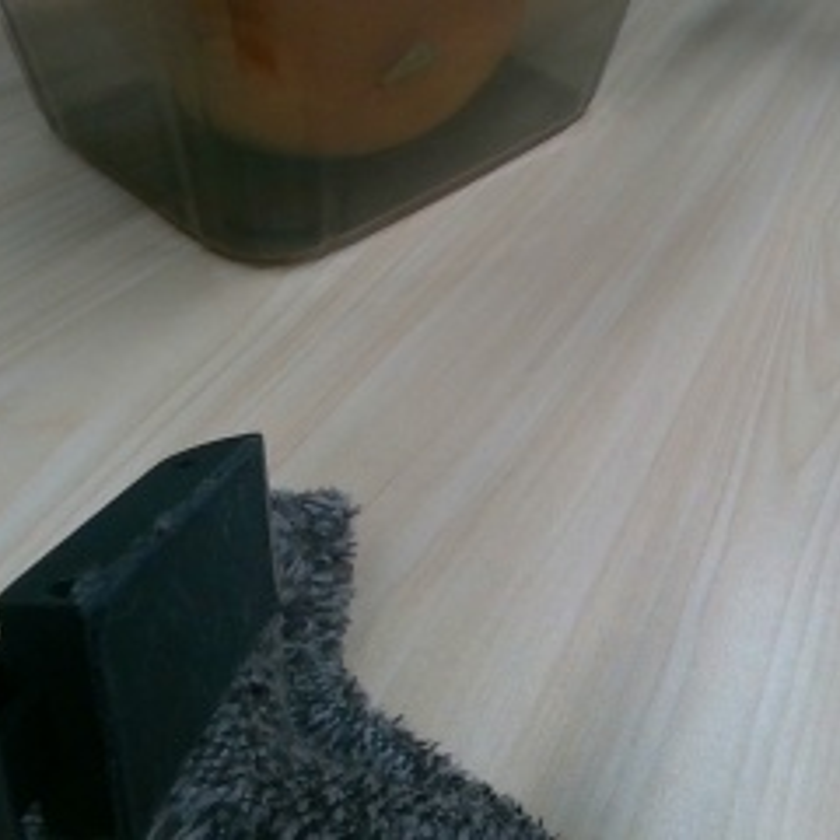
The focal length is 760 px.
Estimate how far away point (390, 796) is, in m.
0.129
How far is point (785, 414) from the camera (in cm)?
23.5
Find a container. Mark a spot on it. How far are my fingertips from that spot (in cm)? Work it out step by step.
Where the fingertips would meet: at (590, 470), depth ≈ 11.4 cm
Container: at (292, 117), depth ≈ 20.6 cm
Ahead = object depth - fingertip depth = 20.6 - 11.4 = 9.2 cm
Right of the fingertips ≈ -7.3 cm
Down from the fingertips ≈ -9.0 cm
Total distance = √(ahead² + right² + down²) = √(9.2² + (-7.3)² + (-9.0)²) = 14.8 cm
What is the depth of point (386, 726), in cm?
14.1
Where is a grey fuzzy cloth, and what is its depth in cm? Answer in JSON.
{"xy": [306, 768], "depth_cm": 12.2}
